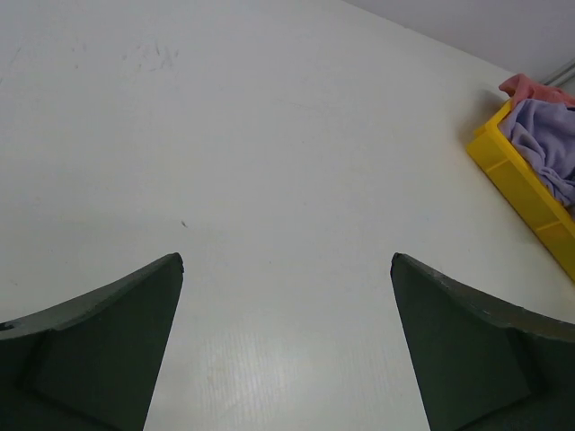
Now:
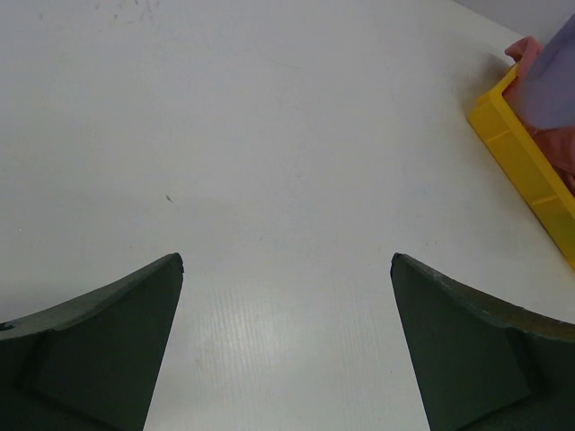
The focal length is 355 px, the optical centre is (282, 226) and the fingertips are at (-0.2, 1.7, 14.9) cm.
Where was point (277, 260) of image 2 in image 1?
[285, 282]
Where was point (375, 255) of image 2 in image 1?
[380, 279]
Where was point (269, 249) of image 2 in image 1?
[277, 271]
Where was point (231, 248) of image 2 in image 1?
[240, 270]
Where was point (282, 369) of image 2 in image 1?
[292, 390]
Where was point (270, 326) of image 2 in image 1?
[280, 347]
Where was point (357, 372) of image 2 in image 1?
[366, 395]
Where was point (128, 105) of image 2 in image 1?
[147, 141]
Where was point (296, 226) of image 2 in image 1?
[303, 251]
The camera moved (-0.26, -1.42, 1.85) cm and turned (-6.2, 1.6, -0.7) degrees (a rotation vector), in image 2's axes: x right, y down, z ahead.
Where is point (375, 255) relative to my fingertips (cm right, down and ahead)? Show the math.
Match in image 1: (380, 279)
Lens distortion: small
Corrected for the turn = (380, 279) rotated by (6.2, -1.6, 0.7) degrees = (368, 241)
Shift in y = 241 − 255 = -14 px
Pixels from centre = 241 − 226 = 15 px
Depth = (focal length × move down − pixels from centre × move ahead) / shift = (355 × (-1.42) − 15 × 1.85) / (-14) = (-504.1 − 27.75) / (-14) = -531.85 / (-14) = 38.0 cm
Right of the camera = (x − centre x) × depth / focal length = (375 − 282) × 38.0 / 355 = 10.0 cm
Down from the camera = (y − centre y) × depth / focal length = (255 − 226) × 38.0 / 355 = 3.1 cm
Offset = (right, down, depth) − fingertips = (10.0, 3.1, 38.0) − (-0.2, 1.7, 14.9) = (10.2, 1.4, 23.1) cm
Between the fingers? no
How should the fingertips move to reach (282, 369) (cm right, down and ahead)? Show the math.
Match in image 1: (292, 390)
Lens distortion: small
Corrected for the turn = (292, 390) rotated by (6.2, -1.6, 0.7) degrees = (280, 345)
Shift in y = 345 − 369 = -24 px
Pixels from centre = 345 − 226 = 119 px
Depth = (focal length × move down − pixels from centre × move ahead) / shift = (355 × (-1.42) − 119 × 1.85) / (-24) = (-504.1 − 220.15) / (-24) = -724.25 / (-24) = 30.2 cm
Right of the camera = (x − centre x) × depth / focal length = (282 − 282) × 30.2 / 355 = 0.0 cm
Down from the camera = (y − centre y) × depth / focal length = (369 − 226) × 30.2 / 355 = 12.2 cm
Offset = (right, down, depth) − fingertips = (0.0, 12.2, 30.2) − (-0.2, 1.7, 14.9) = (0.2, 10.5, 15.3) cm
Between the fingers? no
